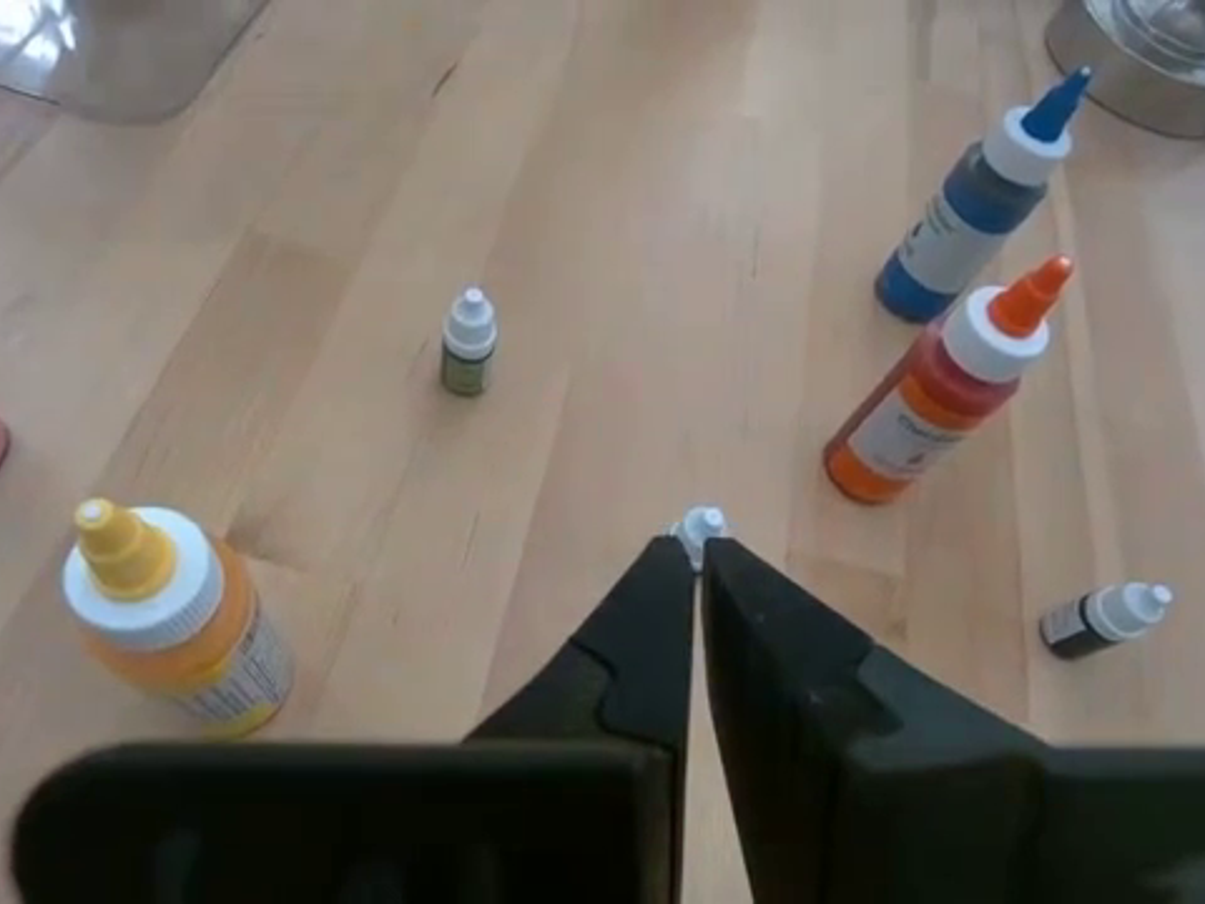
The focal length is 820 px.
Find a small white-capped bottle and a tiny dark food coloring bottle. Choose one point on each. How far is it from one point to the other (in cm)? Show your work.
Small white-capped bottle: at (470, 317), depth ≈ 27.7 cm
Tiny dark food coloring bottle: at (1100, 618), depth ≈ 28.0 cm
Gap in the image plane ≈ 23.9 cm
Depth gap = 28.0 − 27.7 = 0.3 cm
Total distance = √(gap in the image plane² + depth gap²) = √(23.9² + 0.3²) = 23.9 cm
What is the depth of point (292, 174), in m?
0.35
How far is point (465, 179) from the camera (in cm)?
36.4
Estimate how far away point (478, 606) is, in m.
0.27
